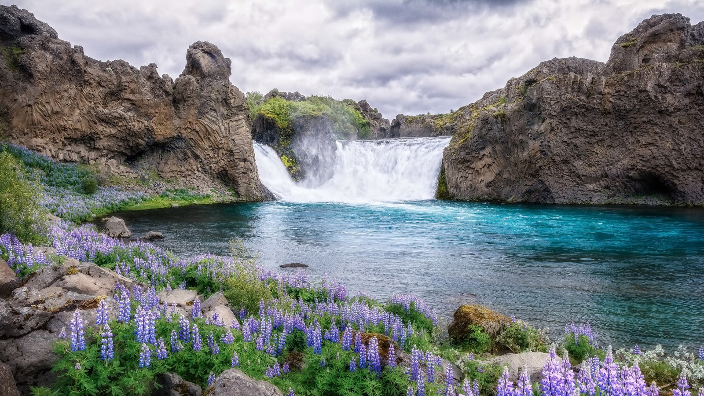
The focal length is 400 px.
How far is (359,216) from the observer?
2875cm

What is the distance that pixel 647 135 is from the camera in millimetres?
34781

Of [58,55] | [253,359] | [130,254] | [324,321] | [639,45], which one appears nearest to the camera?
[253,359]

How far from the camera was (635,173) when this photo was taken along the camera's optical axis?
35.6m

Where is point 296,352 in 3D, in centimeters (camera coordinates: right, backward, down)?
(-83, -609, 233)

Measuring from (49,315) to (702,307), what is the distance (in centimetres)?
1327

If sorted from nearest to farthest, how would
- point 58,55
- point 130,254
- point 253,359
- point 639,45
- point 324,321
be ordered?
point 253,359 < point 324,321 < point 130,254 < point 58,55 < point 639,45

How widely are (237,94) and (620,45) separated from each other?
135 feet

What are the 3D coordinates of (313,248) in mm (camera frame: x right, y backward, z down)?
(-1704, -17891, 2249)

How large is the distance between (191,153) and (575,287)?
37.0 meters

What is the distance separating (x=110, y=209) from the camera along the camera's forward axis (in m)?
28.3

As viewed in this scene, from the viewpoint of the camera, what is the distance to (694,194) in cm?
3391

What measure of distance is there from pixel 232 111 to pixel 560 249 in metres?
35.0

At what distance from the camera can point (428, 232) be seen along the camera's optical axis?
2198cm

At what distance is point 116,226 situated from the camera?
1819 cm

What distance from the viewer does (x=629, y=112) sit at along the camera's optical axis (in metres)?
35.0

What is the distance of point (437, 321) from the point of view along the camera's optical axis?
870 cm

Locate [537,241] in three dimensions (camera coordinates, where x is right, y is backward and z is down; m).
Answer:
(8.80, -19.23, 2.06)

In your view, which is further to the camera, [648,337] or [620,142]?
[620,142]

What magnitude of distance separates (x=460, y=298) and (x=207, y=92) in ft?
120

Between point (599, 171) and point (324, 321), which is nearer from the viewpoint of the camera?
point (324, 321)

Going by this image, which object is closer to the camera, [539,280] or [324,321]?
[324,321]

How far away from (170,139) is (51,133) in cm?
938
